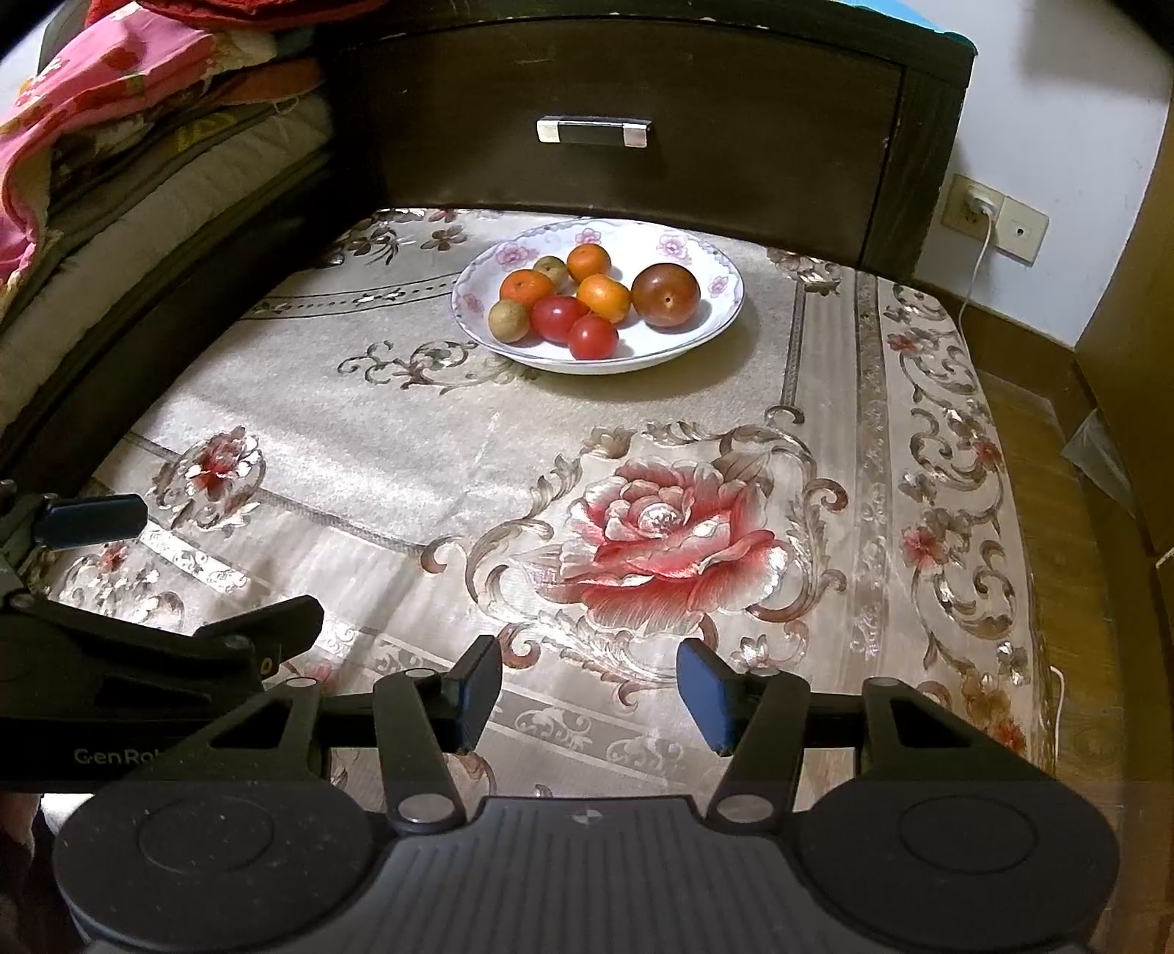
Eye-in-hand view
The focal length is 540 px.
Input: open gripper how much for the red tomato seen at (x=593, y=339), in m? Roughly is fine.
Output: 0.03 meters.
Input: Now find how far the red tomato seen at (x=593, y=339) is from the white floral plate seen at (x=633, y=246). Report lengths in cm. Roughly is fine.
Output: 13 centimeters.
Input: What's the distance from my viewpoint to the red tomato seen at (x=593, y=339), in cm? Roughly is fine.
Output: 28 centimeters.
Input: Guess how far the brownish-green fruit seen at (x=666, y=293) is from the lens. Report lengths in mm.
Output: 292 millimeters.
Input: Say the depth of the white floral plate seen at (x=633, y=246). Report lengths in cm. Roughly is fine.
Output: 36 centimeters.
